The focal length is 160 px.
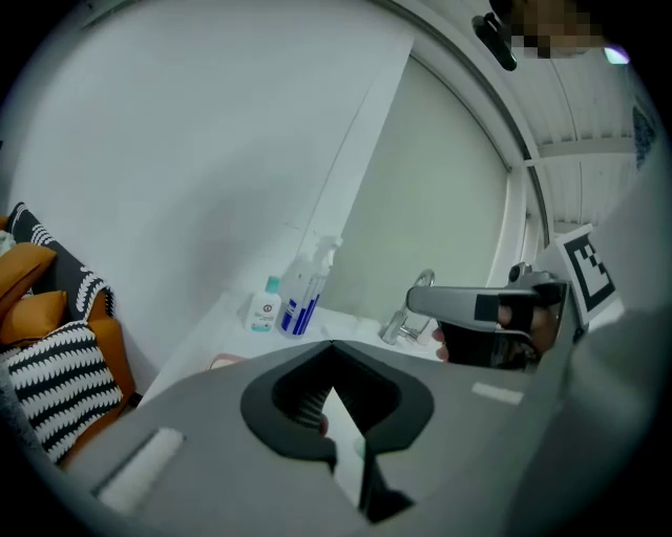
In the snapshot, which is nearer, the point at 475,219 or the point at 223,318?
the point at 223,318

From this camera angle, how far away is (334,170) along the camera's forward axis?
39.3 cm

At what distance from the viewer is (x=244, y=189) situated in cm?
33.8

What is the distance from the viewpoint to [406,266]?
0.73m

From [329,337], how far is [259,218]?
0.35m

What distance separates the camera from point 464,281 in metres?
0.95

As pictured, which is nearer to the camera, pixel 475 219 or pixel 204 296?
pixel 204 296

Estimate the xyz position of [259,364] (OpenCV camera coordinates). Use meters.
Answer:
(-0.038, 0.052, 0.072)

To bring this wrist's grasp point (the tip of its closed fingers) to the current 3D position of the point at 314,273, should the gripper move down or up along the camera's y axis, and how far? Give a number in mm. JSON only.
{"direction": "up", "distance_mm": 39}

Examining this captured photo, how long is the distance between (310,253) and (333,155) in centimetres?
27.9

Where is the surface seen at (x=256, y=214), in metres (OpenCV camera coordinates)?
(-0.186, -0.128, 0.358)

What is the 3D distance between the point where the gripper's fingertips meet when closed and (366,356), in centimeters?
3.0

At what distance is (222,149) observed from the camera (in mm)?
301

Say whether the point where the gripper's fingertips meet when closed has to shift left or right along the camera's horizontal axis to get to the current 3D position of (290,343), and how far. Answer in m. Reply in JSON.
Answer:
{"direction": "left", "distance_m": 0.100}

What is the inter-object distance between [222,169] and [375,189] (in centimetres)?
55.4

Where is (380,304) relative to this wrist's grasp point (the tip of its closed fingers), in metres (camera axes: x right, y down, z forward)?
(0.219, 0.128, 0.607)

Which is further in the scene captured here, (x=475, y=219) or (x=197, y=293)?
(x=475, y=219)

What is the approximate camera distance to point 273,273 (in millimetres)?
397

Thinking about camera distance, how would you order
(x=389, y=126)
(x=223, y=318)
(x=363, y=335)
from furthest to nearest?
(x=389, y=126)
(x=363, y=335)
(x=223, y=318)

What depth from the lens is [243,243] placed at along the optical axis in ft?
1.19

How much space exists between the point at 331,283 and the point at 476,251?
1.15m

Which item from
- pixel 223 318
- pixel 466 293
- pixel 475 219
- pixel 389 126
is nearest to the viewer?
pixel 466 293

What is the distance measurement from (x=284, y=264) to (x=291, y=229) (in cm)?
9.4

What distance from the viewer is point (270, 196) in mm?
360

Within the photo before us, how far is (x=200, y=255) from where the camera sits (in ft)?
1.09

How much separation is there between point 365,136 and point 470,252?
108.0cm

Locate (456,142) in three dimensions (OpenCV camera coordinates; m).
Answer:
(0.842, -0.848, 0.743)
